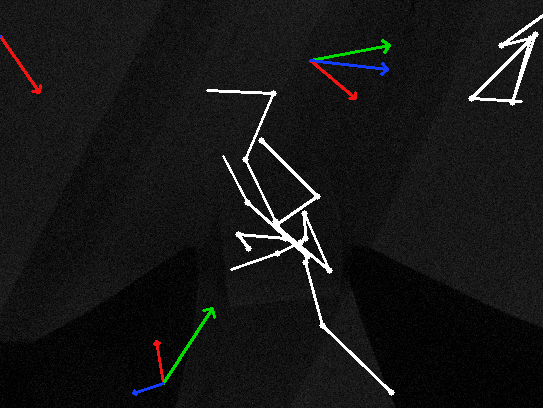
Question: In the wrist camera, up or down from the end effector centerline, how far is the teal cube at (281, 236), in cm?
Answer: 1.3 centimetres up

